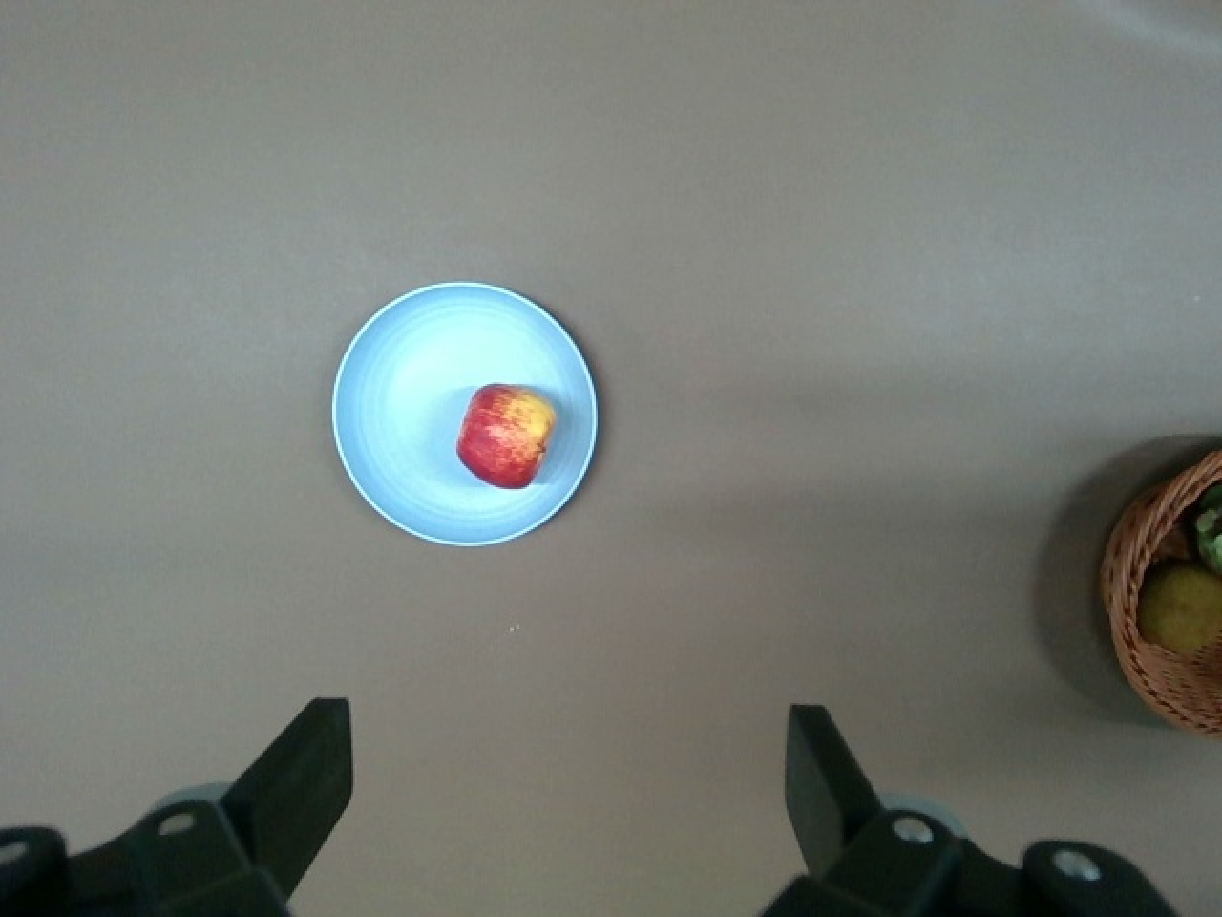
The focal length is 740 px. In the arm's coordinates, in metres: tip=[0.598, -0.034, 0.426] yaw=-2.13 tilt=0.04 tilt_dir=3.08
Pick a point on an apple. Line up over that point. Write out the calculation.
Apple: pixel (510, 419)
Spot straight below the gripper: (595, 480)
Offset right in the picture ≈ -0.056 m
Offset up in the picture ≈ 0.053 m
Picture right, in the arm's axes = (cos(yaw), sin(yaw)) = (cos(-2.13), sin(-2.13)) = (-0.531, -0.848)
Picture up, in the arm's axes = (-sin(yaw), cos(yaw)) = (0.848, -0.531)
Move = offset right × picture right + offset up × picture up = -0.056 × (-0.531, -0.848) + 0.053 × (0.848, -0.531) = (0.075, 0.019) m
New position = tip + move = (0.598, -0.034) + (0.075, 0.019) = (0.673, -0.015) m
Length of the move = √(0.075² + 0.019²) = 0.077 m
Lined up already (within 0.02 m)? 0.077 ≥ 0.02, so no
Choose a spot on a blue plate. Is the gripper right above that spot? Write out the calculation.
Blue plate: pixel (447, 339)
Spot straight below the gripper: (595, 480)
Offset right in the picture ≈ -0.111 m
Offset up in the picture ≈ 0.113 m
Picture right, in the arm's axes = (cos(yaw), sin(yaw)) = (cos(-2.13), sin(-2.13)) = (-0.531, -0.848)
Picture up, in the arm's axes = (-sin(yaw), cos(yaw)) = (0.848, -0.531)
Move = offset right × picture right + offset up × picture up = -0.111 × (-0.531, -0.848) + 0.113 × (0.848, -0.531) = (0.155, 0.034) m
New position = tip + move = (0.598, -0.034) + (0.155, 0.034) = (0.753, 0.000) m
Length of the move = √(0.155² + 0.034²) = 0.159 m
Lined up (within 0.02 m)? 0.159 ≥ 0.02, so no
